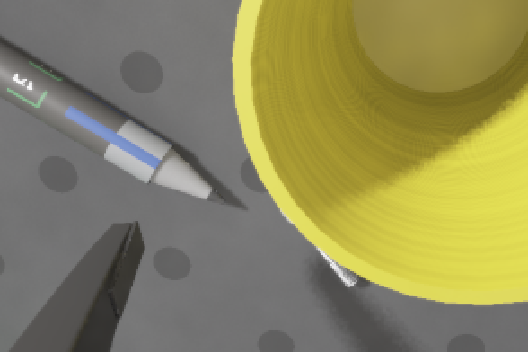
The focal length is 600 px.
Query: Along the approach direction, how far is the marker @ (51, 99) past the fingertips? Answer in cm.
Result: 5.1 cm.
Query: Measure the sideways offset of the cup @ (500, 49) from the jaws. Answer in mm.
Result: 52 mm to the right.
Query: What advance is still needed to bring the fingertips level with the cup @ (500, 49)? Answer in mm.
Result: 52 mm.
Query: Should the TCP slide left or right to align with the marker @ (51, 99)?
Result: Left.
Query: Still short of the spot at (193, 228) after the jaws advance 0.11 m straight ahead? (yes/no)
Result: No.
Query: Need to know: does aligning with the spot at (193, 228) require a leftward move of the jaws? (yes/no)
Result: Yes.
